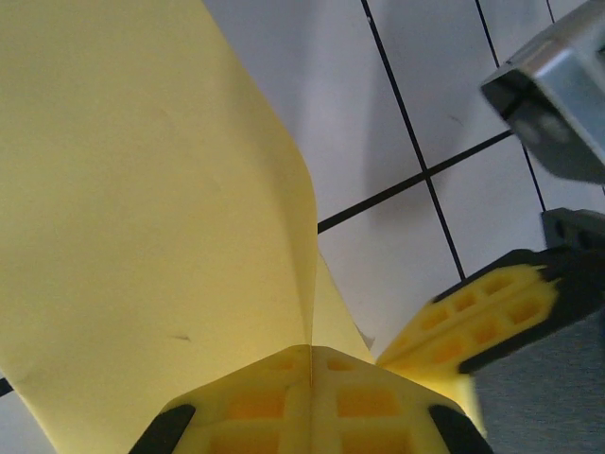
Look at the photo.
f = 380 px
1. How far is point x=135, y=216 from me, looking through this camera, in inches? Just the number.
4.4
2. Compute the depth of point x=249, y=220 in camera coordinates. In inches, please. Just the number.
5.1
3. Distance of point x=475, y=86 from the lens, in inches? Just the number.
8.5
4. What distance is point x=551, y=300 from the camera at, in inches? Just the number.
3.9
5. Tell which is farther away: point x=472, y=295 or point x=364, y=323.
point x=364, y=323
